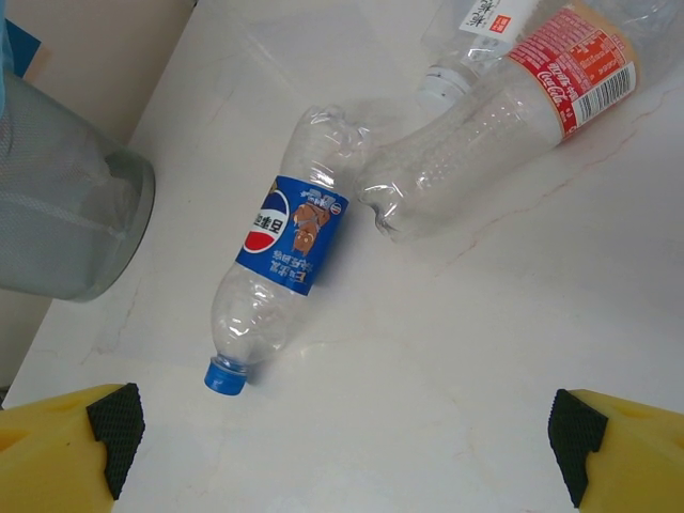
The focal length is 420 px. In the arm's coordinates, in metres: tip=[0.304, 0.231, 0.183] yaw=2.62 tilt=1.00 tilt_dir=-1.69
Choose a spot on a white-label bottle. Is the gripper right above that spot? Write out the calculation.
White-label bottle: pixel (481, 21)
Where the gripper would land: (508, 427)
Gap right in the image ≈ 0.031 m (measured parallel to the ground, though from here the point appears left of the landing spot)
Gap up in the image ≈ 0.237 m
Image right, in the arm's axes = (cos(yaw), sin(yaw)) = (cos(2.62), sin(2.62)) = (-0.867, 0.498)
Image up, in the arm's axes = (-sin(yaw), cos(yaw)) = (-0.498, -0.867)
Move = gap right × image right + gap up × image up = 0.031 × (-0.867, 0.498) + 0.237 × (-0.498, -0.867) = (-0.145, -0.190) m
New position = tip + move = (0.304, 0.231) + (-0.145, -0.190) = (0.159, 0.041) m
Distance to move = √((-0.145)² + (-0.190)²) = 0.239 m
Lined up (within 0.02 m)? 0.239 ≥ 0.02, so no
